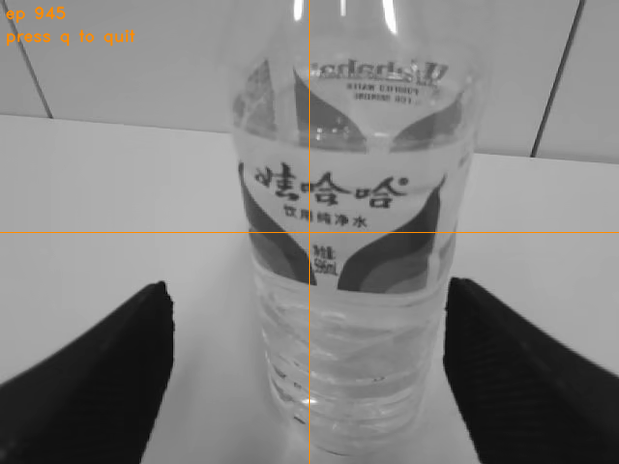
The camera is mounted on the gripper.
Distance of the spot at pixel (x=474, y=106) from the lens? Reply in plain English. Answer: 33.7 centimetres or so.
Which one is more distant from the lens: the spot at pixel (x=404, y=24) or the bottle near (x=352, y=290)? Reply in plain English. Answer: Looks like the spot at pixel (x=404, y=24).
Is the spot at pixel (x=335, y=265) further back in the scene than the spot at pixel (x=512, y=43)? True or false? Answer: false
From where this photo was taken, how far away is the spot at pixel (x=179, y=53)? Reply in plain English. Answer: Around 35.1 centimetres.
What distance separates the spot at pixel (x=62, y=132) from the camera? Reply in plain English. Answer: It's about 39.6 centimetres away.
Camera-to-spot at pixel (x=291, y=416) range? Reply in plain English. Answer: That's 19.5 centimetres.
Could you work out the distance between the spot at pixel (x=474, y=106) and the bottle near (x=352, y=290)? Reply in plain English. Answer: About 25.1 centimetres apart.
